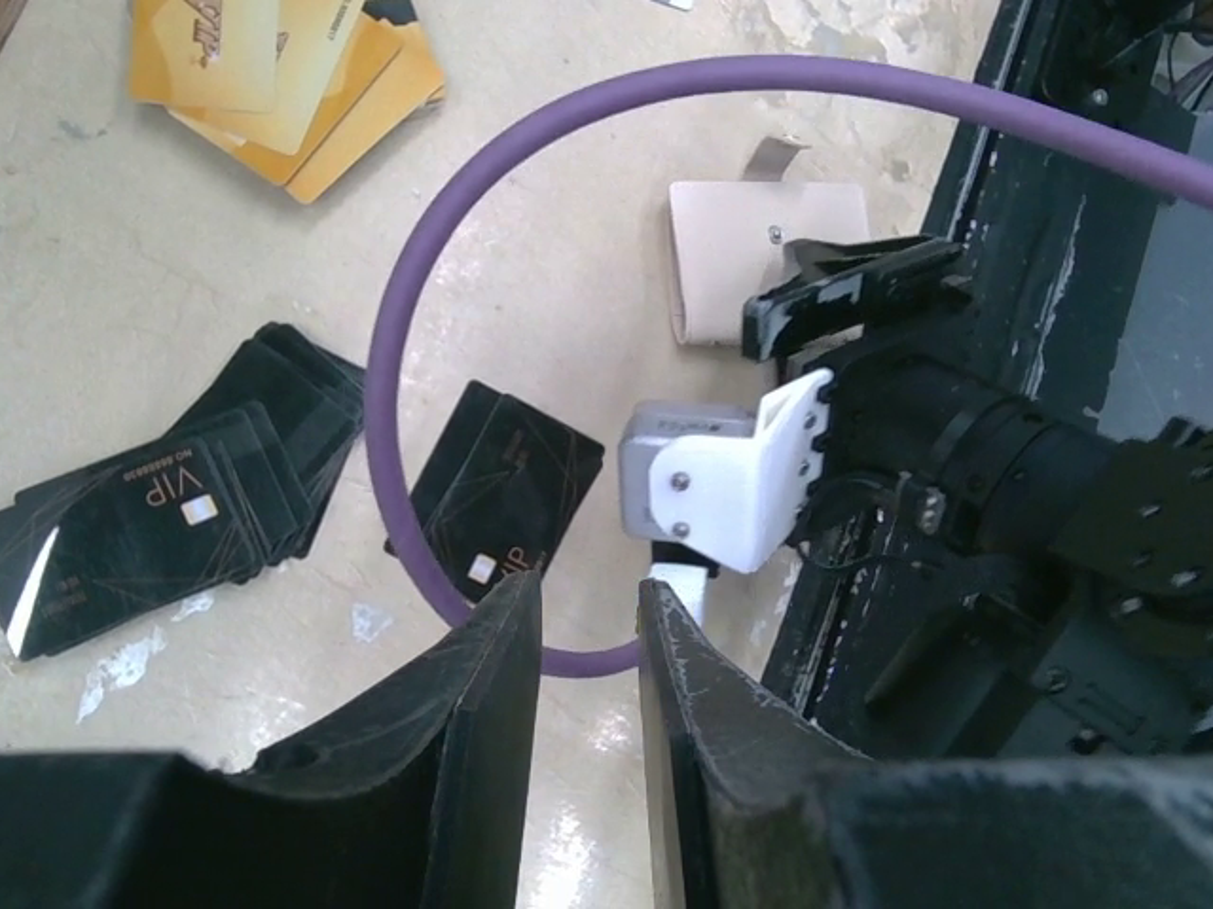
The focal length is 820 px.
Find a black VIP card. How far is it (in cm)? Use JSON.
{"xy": [514, 464], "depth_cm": 36.6}
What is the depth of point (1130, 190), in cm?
47.7
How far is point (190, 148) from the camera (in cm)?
34.1
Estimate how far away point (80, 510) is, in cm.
30.0
